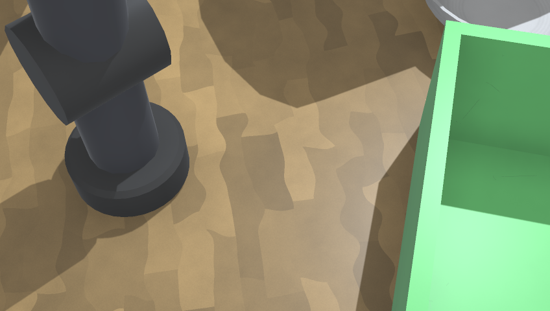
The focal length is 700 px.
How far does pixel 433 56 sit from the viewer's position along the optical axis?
61.3cm

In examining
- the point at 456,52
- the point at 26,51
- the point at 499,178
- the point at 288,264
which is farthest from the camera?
the point at 499,178

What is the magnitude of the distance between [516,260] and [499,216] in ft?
0.119

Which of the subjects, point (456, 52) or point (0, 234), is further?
point (0, 234)

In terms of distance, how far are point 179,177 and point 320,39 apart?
7.62 inches

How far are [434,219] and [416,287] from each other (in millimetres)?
43

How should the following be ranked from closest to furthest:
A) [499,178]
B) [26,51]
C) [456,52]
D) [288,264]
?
[26,51]
[456,52]
[288,264]
[499,178]

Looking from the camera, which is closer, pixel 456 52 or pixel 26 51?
pixel 26 51

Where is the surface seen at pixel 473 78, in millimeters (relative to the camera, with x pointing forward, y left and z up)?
(496, -141, 55)

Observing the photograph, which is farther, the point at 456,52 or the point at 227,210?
the point at 227,210

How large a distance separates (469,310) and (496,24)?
0.908ft

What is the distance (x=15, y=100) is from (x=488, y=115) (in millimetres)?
388

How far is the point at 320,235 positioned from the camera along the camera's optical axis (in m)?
0.518

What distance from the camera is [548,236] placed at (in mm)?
510

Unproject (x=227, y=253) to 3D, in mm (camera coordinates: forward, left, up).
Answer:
(511, 34, -71)

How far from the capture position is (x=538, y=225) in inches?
20.28

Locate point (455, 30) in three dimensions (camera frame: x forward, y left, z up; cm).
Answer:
(46.7, -12.1, 8.4)

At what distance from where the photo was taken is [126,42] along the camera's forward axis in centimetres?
41.3

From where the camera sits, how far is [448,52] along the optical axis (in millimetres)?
456

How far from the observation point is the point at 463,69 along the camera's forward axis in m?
0.491

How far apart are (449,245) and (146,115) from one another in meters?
0.236

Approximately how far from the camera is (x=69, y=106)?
40.9cm

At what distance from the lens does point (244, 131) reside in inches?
22.51
